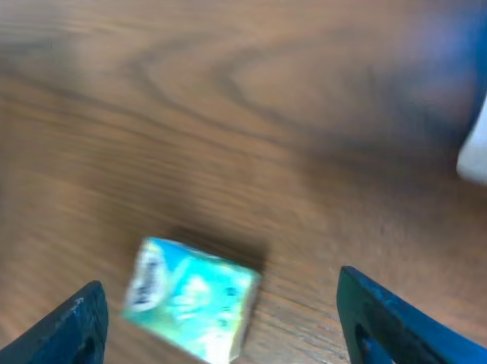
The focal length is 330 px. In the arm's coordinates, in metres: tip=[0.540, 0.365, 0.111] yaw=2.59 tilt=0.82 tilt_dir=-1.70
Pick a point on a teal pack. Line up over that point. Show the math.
Teal pack: at (190, 296)
Where the gripper would land: (291, 294)
Offset right in the image ≈ -0.051 m
Offset up in the image ≈ -0.001 m
Image right, in the arm's axes = (cos(yaw), sin(yaw)) = (cos(2.59), sin(2.59)) = (-0.852, 0.524)
Image up, in the arm's axes = (-sin(yaw), cos(yaw)) = (-0.524, -0.852)
Move = offset right × image right + offset up × image up = -0.051 × (-0.852, 0.524) + (-0.001) × (-0.524, -0.852) = (0.044, -0.026) m
Goal = tip + move = (0.540, 0.365) + (0.044, -0.026) = (0.584, 0.339) m
Distance to move = √(0.044² + (-0.026)²) = 0.051 m
Lined up before the move (within 0.02 m)? 0.051 ≥ 0.02, so no
